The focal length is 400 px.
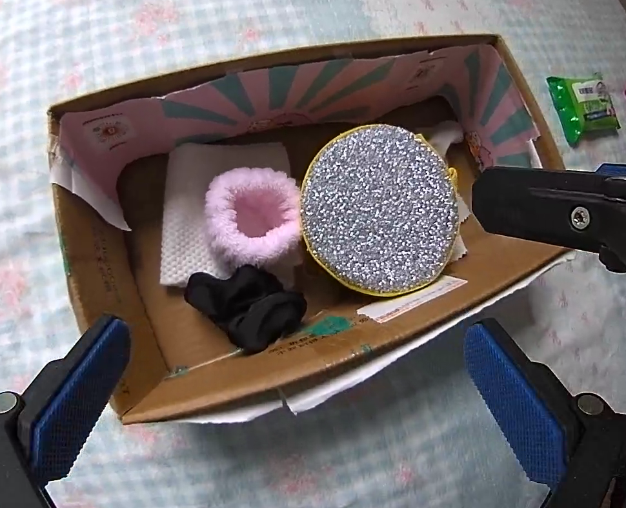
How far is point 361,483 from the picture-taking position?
282 millimetres

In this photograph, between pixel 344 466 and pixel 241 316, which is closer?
pixel 241 316

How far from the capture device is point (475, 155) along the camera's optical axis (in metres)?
0.322

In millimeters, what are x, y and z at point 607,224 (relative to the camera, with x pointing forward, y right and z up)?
(69, 64, 4)

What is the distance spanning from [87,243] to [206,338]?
0.364ft

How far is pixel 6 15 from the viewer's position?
0.256 meters

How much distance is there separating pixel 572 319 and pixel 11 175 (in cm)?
53.3

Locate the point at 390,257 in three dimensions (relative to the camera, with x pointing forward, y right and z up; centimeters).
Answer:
(24.5, 4.8, -0.3)

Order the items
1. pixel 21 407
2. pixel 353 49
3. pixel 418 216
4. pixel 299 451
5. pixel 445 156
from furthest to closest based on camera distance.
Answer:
pixel 445 156 > pixel 299 451 > pixel 418 216 > pixel 353 49 > pixel 21 407

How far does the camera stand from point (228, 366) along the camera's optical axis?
231mm

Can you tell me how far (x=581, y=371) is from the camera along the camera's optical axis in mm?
333

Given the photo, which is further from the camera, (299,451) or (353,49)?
(299,451)

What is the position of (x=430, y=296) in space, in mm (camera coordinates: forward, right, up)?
(233, 71, -26)

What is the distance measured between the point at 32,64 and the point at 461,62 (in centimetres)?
37.3

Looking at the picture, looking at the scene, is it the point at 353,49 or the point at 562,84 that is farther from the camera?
the point at 562,84

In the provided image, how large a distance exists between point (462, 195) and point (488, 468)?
0.254 meters

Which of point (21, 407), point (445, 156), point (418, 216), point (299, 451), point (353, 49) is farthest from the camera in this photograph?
point (445, 156)

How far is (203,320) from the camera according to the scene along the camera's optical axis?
0.890 feet

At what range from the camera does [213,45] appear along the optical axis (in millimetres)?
299

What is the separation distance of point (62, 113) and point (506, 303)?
0.366 meters

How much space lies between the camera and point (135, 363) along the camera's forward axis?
205 millimetres

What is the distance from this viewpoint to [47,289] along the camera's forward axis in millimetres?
253

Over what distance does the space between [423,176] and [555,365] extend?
0.247 meters
